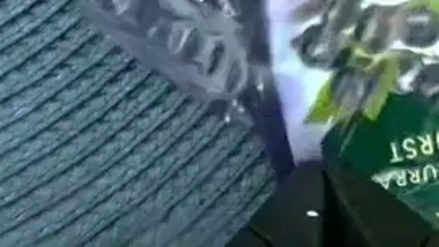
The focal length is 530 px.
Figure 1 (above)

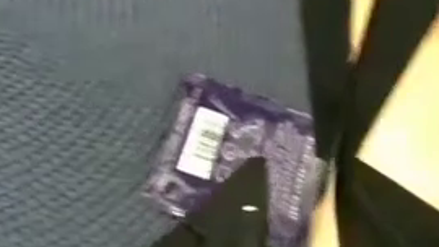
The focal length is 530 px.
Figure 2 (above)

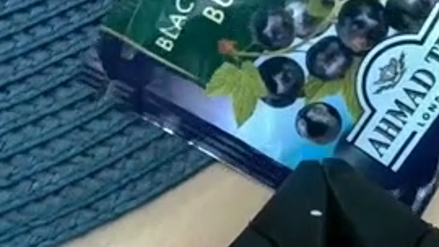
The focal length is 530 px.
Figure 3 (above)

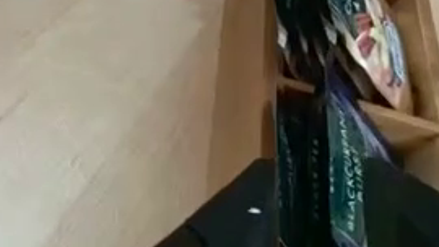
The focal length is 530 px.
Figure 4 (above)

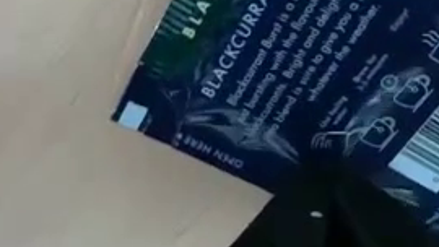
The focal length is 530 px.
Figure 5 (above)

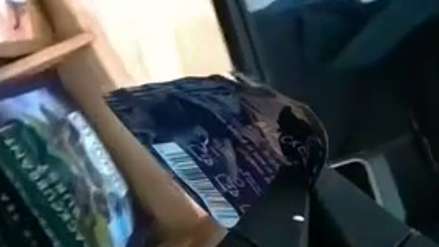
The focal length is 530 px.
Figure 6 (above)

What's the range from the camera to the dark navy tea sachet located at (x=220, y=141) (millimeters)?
~114 mm
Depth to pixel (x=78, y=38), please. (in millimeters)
~178 mm
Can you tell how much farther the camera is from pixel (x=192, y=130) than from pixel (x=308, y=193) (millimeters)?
~31 mm
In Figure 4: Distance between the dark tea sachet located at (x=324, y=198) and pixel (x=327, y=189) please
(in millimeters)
~3 mm
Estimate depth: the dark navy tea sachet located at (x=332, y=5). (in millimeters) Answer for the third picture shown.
~96 mm
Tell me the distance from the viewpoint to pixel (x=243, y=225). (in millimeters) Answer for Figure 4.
~74 mm
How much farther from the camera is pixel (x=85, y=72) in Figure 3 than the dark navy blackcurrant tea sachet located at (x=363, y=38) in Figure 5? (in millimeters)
26 mm
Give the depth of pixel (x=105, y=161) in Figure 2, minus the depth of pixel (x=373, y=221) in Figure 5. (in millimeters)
148 mm
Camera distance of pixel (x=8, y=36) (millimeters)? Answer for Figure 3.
~113 mm
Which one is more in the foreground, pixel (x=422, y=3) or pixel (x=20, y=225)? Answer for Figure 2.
pixel (x=422, y=3)
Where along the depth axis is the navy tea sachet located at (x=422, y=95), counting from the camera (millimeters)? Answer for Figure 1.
~105 mm
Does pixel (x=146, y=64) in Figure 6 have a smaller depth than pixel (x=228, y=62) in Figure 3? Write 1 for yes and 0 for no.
0
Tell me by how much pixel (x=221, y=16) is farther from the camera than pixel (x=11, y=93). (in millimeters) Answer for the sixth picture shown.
~172 mm
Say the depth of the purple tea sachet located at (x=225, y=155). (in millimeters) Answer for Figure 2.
~231 mm
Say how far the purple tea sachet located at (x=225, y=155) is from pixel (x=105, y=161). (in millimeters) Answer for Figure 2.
~50 mm
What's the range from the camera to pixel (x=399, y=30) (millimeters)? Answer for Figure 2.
~101 mm
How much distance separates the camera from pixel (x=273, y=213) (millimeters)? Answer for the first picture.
~77 mm
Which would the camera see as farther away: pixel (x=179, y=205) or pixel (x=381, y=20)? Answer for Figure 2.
pixel (x=179, y=205)
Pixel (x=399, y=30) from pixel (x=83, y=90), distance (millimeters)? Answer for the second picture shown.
~163 mm
